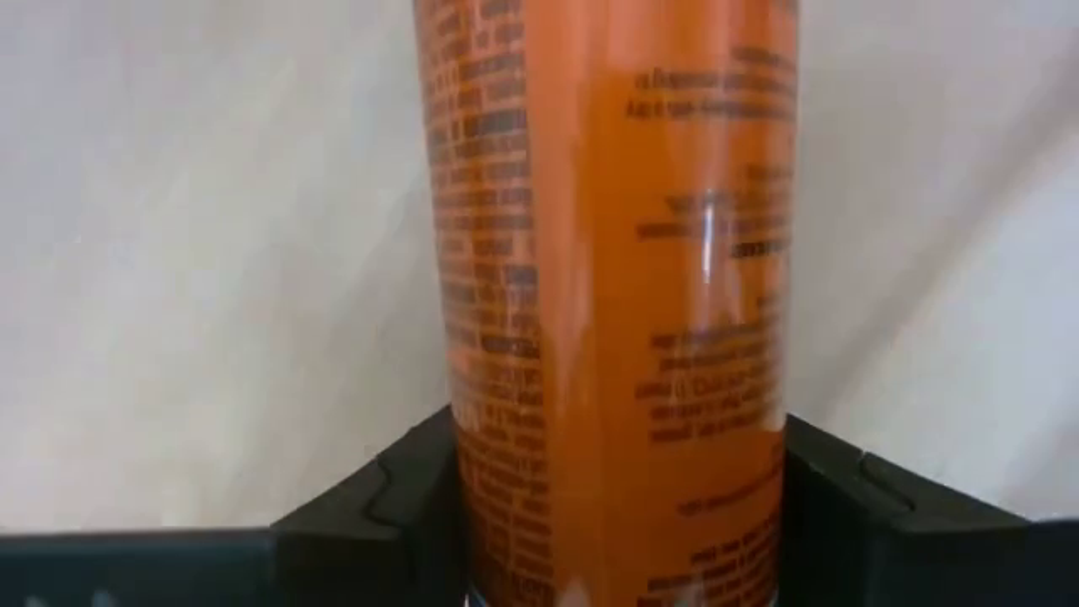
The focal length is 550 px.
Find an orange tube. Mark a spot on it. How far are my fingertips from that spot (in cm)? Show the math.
Where the fingertips would meet: at (594, 404), depth ≈ 11.0 cm
Orange tube: at (616, 304), depth ≈ 6.0 cm
Forward = object depth - fingertip depth = 6.0 - 11.0 = -5.0 cm
Right of the fingertips ≈ -0.2 cm
Down from the fingertips ≈ -2.0 cm
Distance = sqrt(forward^2 + right^2 + down^2) = sqrt((-5.0)^2 + (-0.2)^2 + (-2.0)^2) = 5.4 cm
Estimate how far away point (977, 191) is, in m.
0.120
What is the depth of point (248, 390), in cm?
12.5
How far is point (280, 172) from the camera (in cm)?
12.0
